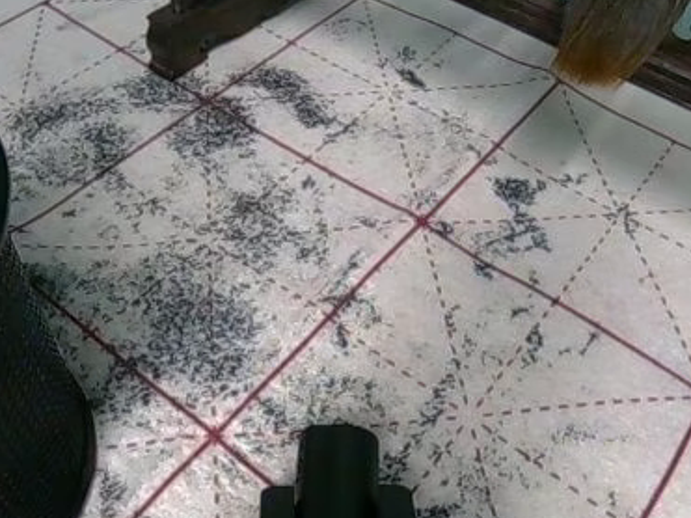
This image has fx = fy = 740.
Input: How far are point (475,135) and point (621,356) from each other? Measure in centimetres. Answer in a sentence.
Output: My estimate is 10.0 centimeters.
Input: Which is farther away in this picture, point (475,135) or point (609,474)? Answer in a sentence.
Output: Point (475,135) is farther.
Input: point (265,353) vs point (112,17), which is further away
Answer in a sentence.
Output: That would be point (112,17).
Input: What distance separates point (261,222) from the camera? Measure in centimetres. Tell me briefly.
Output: Looks like 24.2 centimeters.
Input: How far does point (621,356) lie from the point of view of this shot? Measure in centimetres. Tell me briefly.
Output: Roughly 22.0 centimeters from the viewpoint.
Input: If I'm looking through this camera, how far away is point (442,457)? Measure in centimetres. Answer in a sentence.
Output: It's 19.5 centimeters away.
